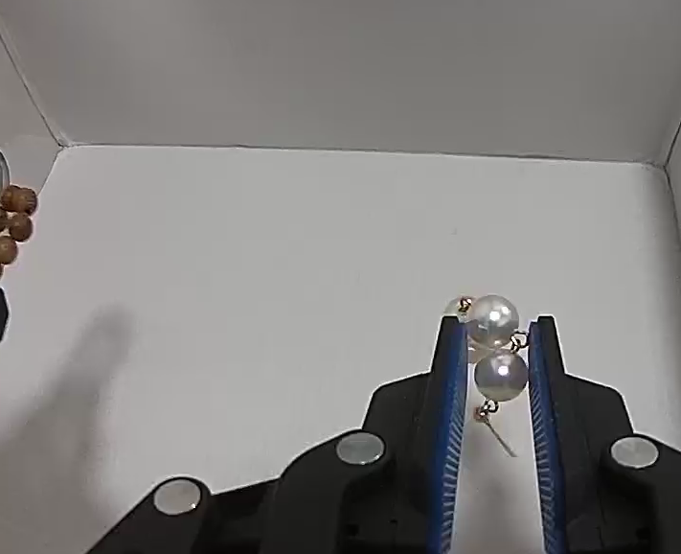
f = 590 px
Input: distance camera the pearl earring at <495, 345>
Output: 12.4cm
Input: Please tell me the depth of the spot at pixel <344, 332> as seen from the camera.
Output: 22.6cm
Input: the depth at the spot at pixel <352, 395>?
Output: 21.3cm
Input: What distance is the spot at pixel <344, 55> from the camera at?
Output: 22.5cm
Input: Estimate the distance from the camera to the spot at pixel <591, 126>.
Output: 22.9cm
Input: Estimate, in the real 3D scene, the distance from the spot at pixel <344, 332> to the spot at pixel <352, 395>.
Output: 2.6cm
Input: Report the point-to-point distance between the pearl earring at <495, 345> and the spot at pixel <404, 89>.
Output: 14.4cm
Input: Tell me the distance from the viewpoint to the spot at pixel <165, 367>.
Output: 23.1cm
